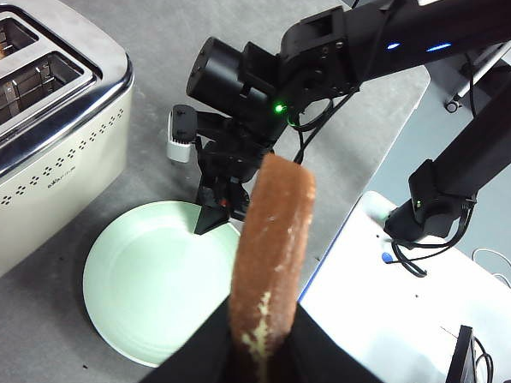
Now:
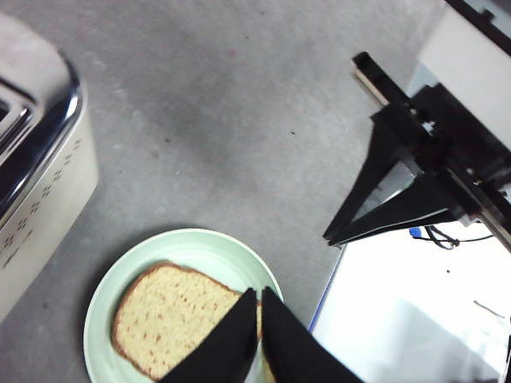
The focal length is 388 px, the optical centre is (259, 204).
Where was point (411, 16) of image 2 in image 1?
[394, 98]
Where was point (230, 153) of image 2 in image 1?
hidden
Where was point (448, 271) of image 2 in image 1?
[416, 295]
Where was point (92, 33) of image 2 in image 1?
[139, 73]
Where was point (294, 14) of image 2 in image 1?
hidden
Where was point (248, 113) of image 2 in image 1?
hidden
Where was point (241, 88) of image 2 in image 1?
hidden
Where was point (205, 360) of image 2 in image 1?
on the gripper
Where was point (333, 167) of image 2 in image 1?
[318, 196]
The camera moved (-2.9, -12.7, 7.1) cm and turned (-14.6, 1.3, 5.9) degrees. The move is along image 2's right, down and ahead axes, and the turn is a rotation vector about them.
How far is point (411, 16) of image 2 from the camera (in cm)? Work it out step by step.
Same point in image 1: (394, 98)
Lens distortion: small
Without the rotation = (394, 98) rotated by (14.6, -1.3, -5.9) degrees = (381, -33)
Parallax in y = -33 - 16 = -49 px
Pixels from centre = -33 - 204 = -237 px
Depth = (focal length * move down - pixels from centre * move ahead) / parallax = (388 * (-12.7) - (-237) * 7.1) / (-49) = (-4927.6 - (-1682.7)) / (-49) = -3244.9 / (-49) = 66.2 cm
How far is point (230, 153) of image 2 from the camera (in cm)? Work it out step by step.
Same point in image 1: hidden, so can't triangulate
Depth by eye: about 48.7 cm
